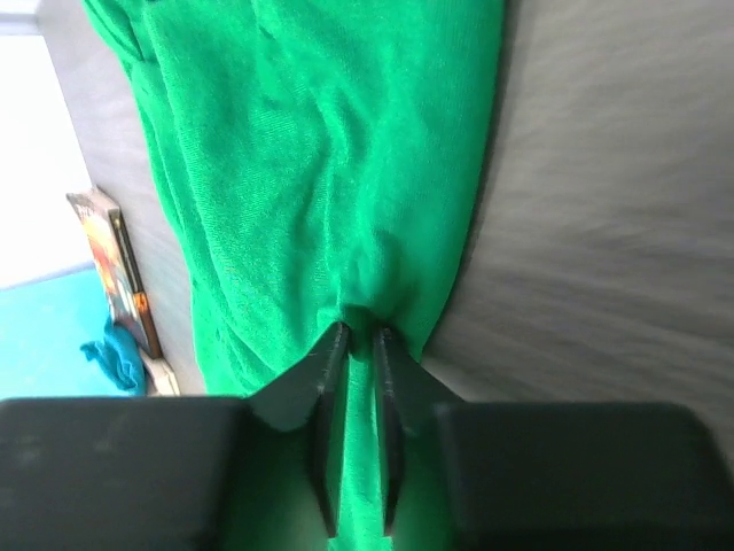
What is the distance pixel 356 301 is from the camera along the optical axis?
138 mm

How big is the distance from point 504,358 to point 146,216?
0.366 meters

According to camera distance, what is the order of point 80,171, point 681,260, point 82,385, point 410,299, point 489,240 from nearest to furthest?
point 681,260 → point 489,240 → point 410,299 → point 80,171 → point 82,385

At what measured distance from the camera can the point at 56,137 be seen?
1.879 ft

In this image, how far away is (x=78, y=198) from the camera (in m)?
0.536

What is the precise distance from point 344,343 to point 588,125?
8.1 cm

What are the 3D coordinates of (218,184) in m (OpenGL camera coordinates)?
(-0.058, 0.035, -0.174)

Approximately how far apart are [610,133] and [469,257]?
4.4 cm

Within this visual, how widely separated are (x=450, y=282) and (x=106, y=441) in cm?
9.5

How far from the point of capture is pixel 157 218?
0.358m

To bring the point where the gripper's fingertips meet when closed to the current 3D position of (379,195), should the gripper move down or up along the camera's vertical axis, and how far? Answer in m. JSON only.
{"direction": "up", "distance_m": 0.039}

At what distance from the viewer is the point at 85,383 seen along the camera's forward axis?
0.682 metres

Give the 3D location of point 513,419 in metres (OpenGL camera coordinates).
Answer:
(0.011, -0.011, -0.034)

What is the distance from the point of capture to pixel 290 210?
152 mm

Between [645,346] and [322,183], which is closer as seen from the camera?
[645,346]

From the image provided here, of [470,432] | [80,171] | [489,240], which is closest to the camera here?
[470,432]

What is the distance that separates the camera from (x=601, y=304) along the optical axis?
3.47 inches

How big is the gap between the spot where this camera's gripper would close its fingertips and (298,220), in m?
0.042

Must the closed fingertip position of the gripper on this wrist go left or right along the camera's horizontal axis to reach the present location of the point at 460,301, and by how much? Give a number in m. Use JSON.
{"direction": "right", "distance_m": 0.027}

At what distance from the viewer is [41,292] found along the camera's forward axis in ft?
2.005

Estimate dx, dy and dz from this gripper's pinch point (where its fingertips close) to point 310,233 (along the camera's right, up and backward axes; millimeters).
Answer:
(-17, 32, -3)

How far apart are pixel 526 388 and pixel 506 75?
7.2 centimetres

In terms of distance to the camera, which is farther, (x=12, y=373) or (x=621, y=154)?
(x=12, y=373)

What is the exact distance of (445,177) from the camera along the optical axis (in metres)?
0.105

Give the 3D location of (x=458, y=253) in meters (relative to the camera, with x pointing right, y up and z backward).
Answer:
(0.022, 0.006, -0.113)

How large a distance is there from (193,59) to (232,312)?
105 mm

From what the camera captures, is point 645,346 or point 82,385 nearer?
point 645,346
